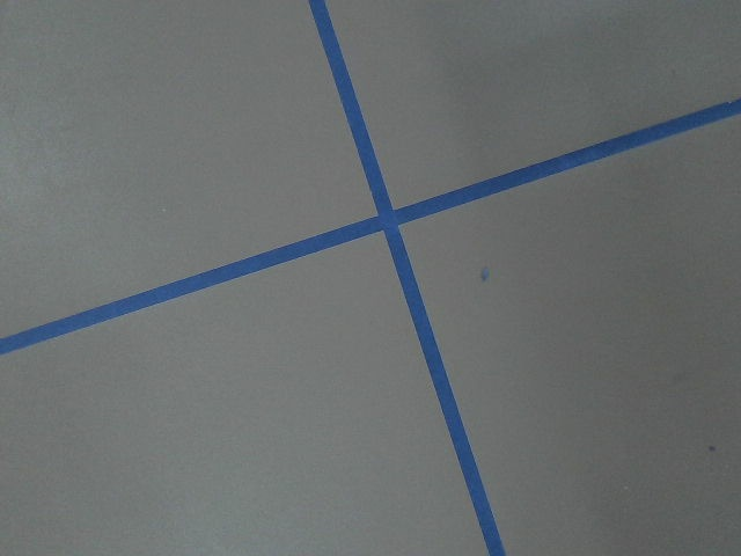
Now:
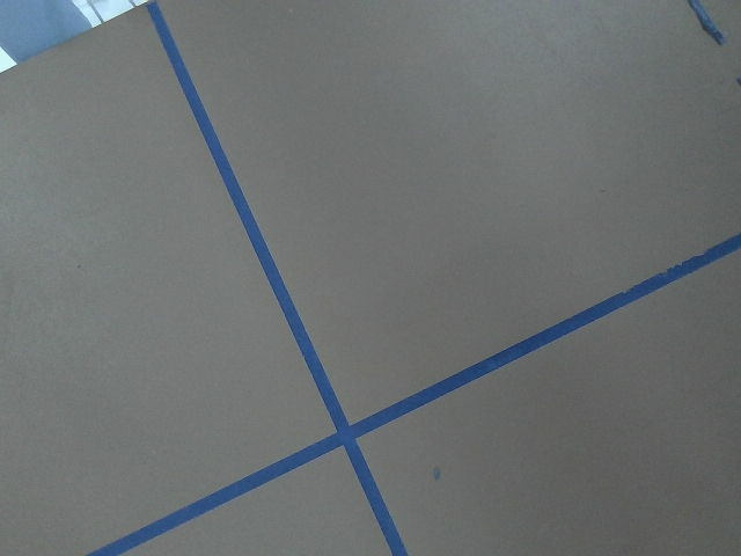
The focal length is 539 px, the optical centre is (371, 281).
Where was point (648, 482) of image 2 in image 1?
[715, 313]
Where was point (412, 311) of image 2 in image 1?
[485, 88]
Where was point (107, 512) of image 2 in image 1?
[106, 268]
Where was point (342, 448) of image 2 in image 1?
[381, 234]
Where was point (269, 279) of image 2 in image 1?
[320, 28]
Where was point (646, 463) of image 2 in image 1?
[716, 294]
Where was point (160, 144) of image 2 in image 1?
out of view
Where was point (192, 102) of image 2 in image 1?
out of view
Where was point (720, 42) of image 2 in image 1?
out of view
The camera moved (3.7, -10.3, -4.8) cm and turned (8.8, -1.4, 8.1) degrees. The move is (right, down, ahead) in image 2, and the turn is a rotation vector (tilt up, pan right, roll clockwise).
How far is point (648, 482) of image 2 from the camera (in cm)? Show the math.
Match in image 1: (715, 313)
Lens distortion: small
Corrected for the turn = (715, 313) rotated by (-8.8, 1.4, -8.1) degrees = (746, 347)
Shift in y = 347 - 482 = -135 px
Pixels from centre = 347 - 281 = 66 px
Depth = (focal length * move down - pixels from centre * move ahead) / shift = (539 * (-10.3) - 66 * (-4.8)) / (-135) = (-5551.7 - (-316.8)) / (-135) = -5234.9 / (-135) = 38.8 cm
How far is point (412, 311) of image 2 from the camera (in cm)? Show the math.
Match in image 1: (485, 88)
Lens distortion: small
Corrected for the turn = (485, 88) rotated by (-8.8, 1.4, -8.1) degrees = (472, 162)
Shift in y = 162 - 311 = -149 px
Pixels from centre = 162 - 281 = -119 px
Depth = (focal length * move down - pixels from centre * move ahead) / shift = (539 * (-10.3) - (-119) * (-4.8)) / (-149) = (-5551.7 - 571.2) / (-149) = -6122.9 / (-149) = 41.1 cm
